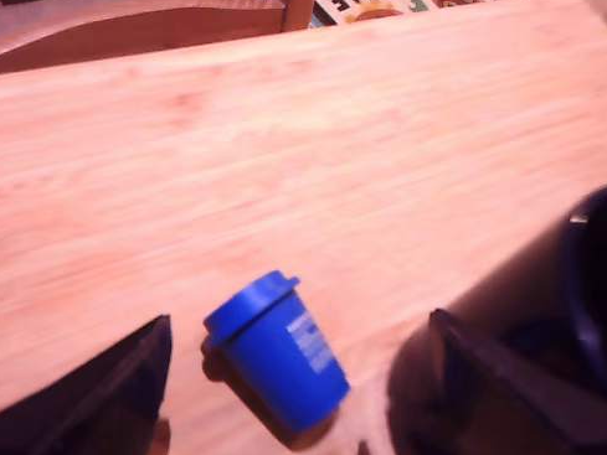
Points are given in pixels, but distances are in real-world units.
The straight-line distance between point column 53, row 367 and point column 415, row 362 is 125 mm.
The straight-line distance between point column 191, row 274 and point column 76, row 318 is 42 mm.
The straight-line distance between point column 10, row 341 and point column 214, row 186 is 92 mm.
